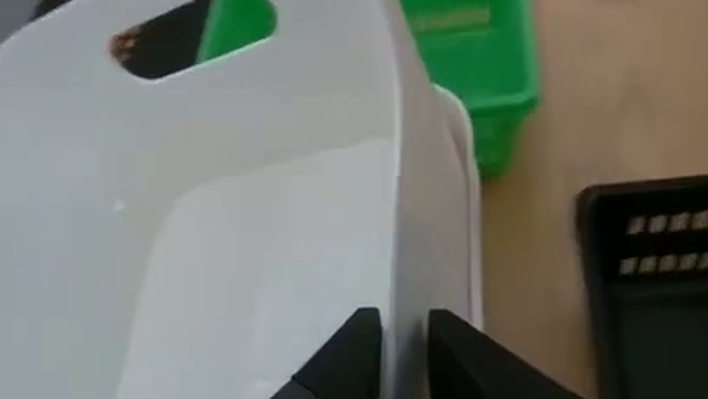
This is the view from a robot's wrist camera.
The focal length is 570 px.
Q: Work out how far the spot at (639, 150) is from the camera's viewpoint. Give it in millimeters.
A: 261 millimeters
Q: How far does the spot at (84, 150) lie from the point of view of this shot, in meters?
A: 0.229 meters
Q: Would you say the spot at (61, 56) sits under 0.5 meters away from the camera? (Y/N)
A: Y
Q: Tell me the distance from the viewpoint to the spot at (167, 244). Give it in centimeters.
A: 24.2 centimeters
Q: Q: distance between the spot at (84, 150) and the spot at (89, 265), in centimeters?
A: 4.7 centimeters
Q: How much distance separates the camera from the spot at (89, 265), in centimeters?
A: 22.8 centimeters
